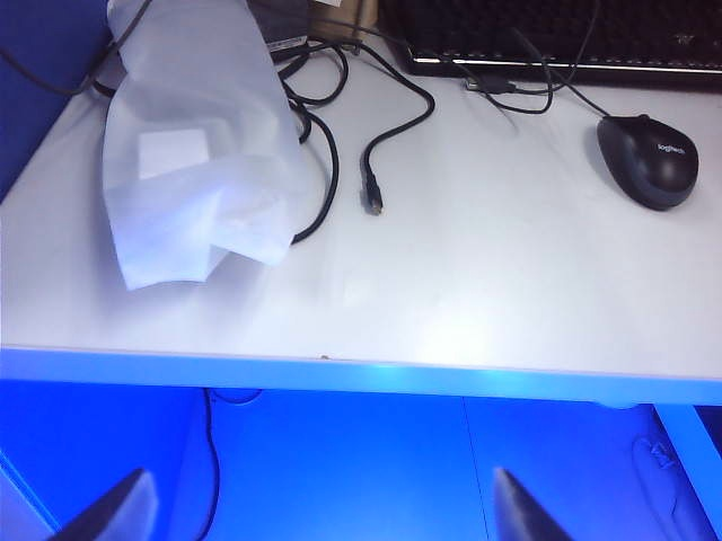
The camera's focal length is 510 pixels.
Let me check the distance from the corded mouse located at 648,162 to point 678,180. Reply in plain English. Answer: 2.3 cm or so.
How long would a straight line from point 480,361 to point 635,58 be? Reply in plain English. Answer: About 40.0 cm apart.
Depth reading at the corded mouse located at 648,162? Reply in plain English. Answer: Somewhere near 36.0 cm.
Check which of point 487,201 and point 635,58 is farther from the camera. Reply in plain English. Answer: Point 635,58 is more distant.
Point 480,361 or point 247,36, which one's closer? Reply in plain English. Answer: Point 480,361 is the nearer one.
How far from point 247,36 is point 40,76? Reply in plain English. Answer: The distance is about 12.6 cm.
